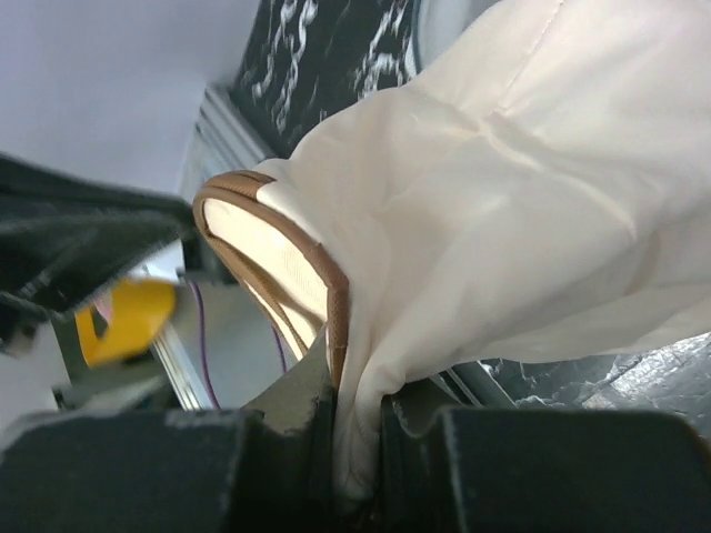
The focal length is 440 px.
[request] Find the distance between the point at column 148, row 279 and the camera. Measure in meters.
[reply] 0.811 meters
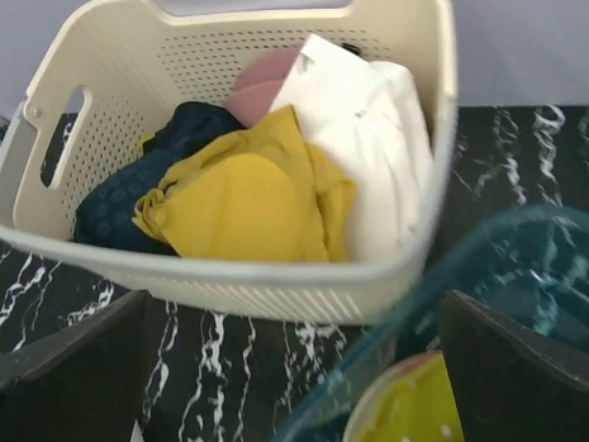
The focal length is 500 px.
[request] Find the distance between the point at column 507, row 326 and the camera. Measure in meters.
[reply] 0.110 meters
